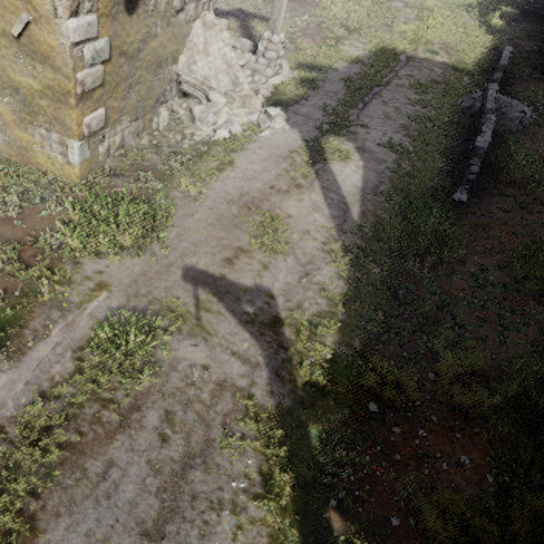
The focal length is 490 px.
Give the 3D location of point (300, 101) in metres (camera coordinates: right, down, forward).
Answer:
(0.66, -4.49, 13.16)

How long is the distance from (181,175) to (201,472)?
20.5ft

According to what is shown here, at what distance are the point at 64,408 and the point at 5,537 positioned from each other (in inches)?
58.9

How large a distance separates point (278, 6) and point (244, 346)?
10.2 metres

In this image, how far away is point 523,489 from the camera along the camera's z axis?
655cm

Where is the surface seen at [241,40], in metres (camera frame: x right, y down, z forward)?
(-0.99, -6.91, 14.72)

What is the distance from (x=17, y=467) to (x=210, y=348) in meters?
2.86

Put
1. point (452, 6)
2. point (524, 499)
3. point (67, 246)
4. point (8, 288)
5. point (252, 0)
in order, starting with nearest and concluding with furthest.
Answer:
point (524, 499) < point (8, 288) < point (67, 246) < point (252, 0) < point (452, 6)

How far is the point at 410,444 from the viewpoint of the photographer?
6.69 m

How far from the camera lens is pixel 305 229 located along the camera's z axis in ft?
30.9

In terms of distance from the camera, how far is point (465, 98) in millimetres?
15015

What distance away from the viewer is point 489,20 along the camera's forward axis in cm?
2041

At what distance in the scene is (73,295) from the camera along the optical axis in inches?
286

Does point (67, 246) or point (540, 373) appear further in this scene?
point (67, 246)

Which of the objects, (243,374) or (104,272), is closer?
(243,374)

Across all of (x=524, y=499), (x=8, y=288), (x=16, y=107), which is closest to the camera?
(x=524, y=499)

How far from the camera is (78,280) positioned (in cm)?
753

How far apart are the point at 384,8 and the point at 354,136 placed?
34.5ft

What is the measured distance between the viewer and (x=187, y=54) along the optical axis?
11895mm

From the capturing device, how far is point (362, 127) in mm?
12837

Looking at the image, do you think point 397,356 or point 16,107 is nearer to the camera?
point 397,356

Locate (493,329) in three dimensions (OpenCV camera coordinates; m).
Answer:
(3.48, 0.93, 8.53)

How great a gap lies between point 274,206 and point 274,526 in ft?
19.5
